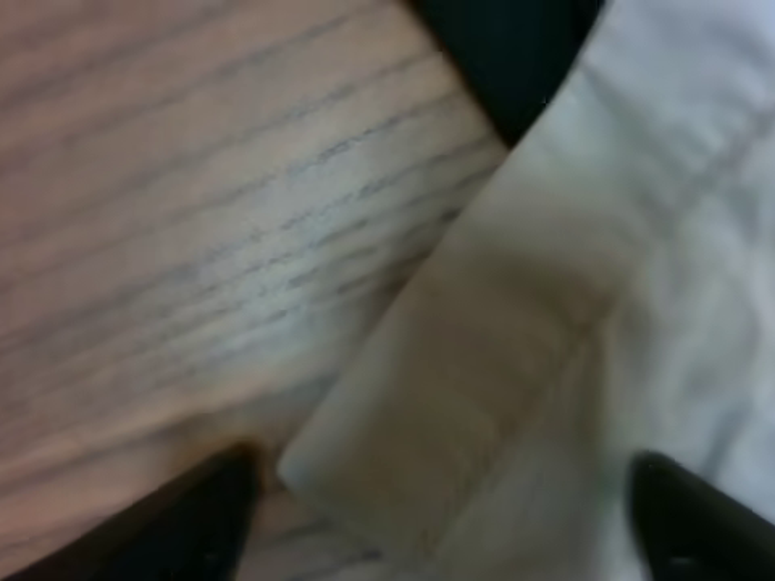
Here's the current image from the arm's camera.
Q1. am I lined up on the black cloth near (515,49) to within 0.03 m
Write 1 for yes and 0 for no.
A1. 0

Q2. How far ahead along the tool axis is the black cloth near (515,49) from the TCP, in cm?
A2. Estimated 3 cm.

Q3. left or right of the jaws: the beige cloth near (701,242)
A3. Right!

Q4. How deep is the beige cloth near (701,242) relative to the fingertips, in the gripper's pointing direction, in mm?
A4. 24 mm more.

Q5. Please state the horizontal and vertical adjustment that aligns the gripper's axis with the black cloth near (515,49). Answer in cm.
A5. Shift 1 cm right and 7 cm up.

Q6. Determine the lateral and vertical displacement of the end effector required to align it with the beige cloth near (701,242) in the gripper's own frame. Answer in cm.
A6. It's 5 cm right and 4 cm up.

